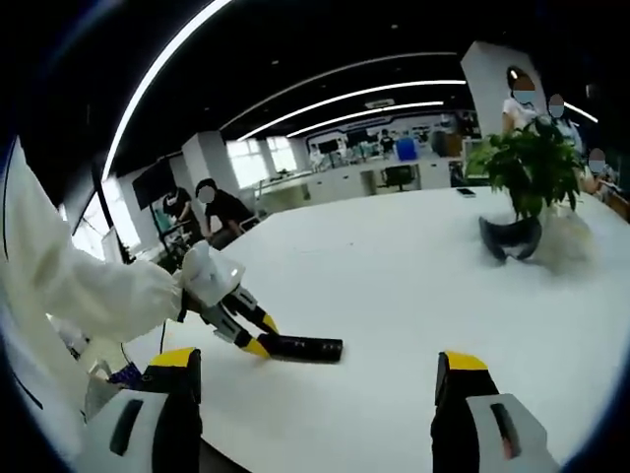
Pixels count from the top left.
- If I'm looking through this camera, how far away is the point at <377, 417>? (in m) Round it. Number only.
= 0.18
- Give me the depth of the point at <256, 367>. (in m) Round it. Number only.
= 0.30
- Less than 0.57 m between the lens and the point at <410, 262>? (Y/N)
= Y.
